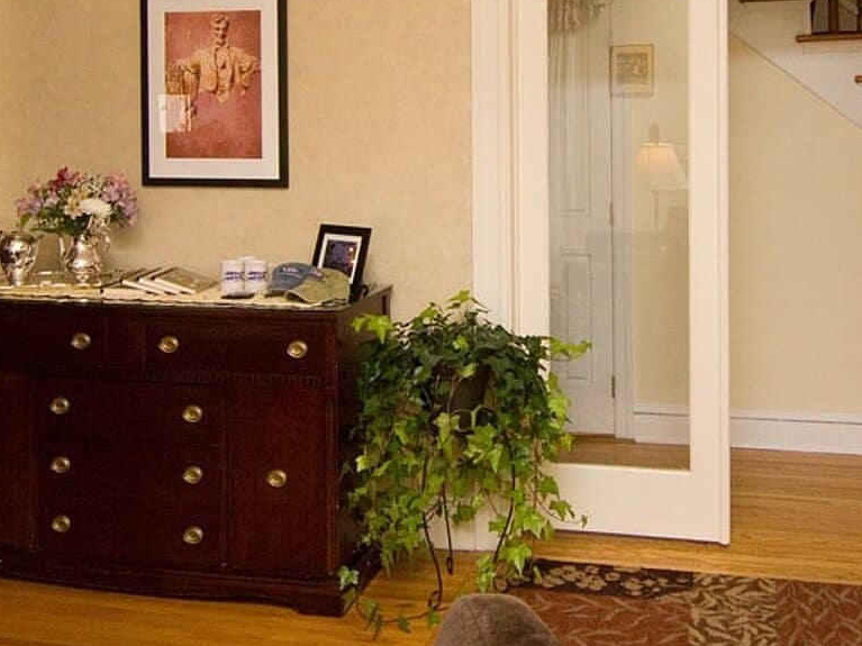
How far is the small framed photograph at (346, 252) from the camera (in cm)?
399.6
